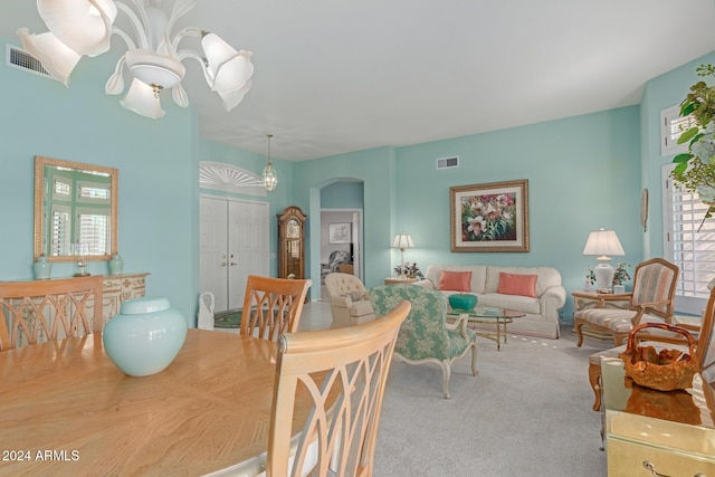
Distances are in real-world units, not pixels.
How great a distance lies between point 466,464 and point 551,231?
429 cm

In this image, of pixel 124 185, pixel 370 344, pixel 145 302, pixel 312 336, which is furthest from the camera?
pixel 124 185

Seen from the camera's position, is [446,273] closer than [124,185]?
No

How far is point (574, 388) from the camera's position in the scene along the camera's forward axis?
297 cm

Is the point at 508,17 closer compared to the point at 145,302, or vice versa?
the point at 145,302

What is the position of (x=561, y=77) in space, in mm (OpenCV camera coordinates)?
(2218, -1750, 3891)

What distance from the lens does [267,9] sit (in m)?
2.70

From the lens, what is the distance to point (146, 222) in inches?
154

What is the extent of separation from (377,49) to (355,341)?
324 centimetres

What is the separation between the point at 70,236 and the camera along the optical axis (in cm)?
337

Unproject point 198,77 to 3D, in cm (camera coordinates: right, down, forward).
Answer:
(-171, -173, 385)

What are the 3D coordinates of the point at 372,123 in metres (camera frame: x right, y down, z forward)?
(0.23, -1.73, 5.39)

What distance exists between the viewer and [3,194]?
2.96 meters

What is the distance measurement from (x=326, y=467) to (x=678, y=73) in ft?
16.3

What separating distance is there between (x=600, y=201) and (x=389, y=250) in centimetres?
333

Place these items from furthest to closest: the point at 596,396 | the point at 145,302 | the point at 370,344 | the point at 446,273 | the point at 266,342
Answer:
the point at 446,273
the point at 596,396
the point at 266,342
the point at 145,302
the point at 370,344

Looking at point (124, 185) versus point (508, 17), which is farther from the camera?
point (124, 185)

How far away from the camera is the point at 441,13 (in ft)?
9.05

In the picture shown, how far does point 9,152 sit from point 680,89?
20.6 feet

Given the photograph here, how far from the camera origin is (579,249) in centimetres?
511

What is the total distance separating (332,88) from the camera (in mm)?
4133

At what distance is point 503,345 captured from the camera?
427 cm

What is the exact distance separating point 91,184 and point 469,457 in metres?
3.95
